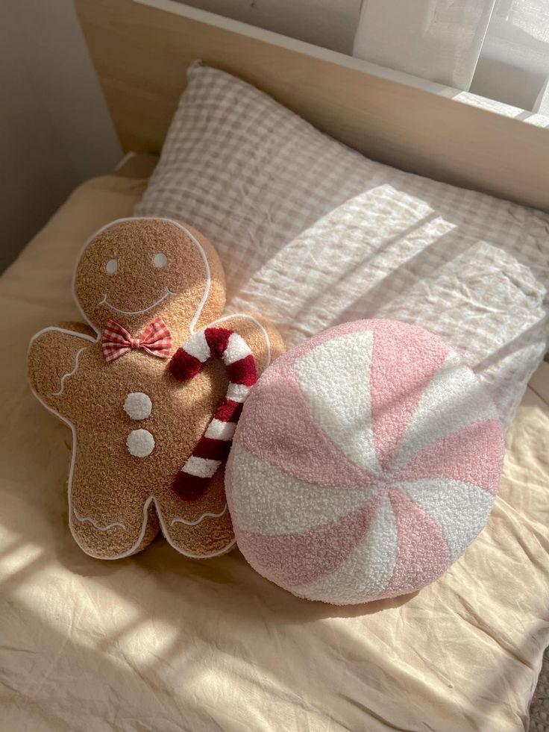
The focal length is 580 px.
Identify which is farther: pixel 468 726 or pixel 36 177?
pixel 36 177

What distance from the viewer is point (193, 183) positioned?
1076 mm

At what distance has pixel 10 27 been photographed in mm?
1542

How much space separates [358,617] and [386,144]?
0.87 metres

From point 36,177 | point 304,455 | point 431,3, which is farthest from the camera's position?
point 36,177

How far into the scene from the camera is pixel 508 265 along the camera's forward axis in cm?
97

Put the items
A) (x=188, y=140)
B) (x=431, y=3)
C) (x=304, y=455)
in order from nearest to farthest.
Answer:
(x=304, y=455), (x=431, y=3), (x=188, y=140)

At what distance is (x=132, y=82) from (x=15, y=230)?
28.6 inches

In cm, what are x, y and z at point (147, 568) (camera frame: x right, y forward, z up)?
(-20, 93, -33)

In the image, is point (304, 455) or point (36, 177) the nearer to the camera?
point (304, 455)

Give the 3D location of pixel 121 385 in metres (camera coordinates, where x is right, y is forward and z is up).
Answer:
(-0.23, 0.88, -0.03)

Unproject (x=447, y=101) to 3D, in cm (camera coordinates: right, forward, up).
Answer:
(30, 101, 46)

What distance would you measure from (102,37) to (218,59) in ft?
1.03

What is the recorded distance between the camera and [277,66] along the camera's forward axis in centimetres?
112

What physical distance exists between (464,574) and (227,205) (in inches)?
29.3

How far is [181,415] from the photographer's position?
0.86 m

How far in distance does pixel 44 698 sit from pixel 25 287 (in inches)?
31.3

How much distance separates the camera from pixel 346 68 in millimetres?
1055

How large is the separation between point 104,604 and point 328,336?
527 mm

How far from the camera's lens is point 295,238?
1.01 m

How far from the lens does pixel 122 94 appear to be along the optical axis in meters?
1.40

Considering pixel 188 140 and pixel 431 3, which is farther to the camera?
pixel 188 140

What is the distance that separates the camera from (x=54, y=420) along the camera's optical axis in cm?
106
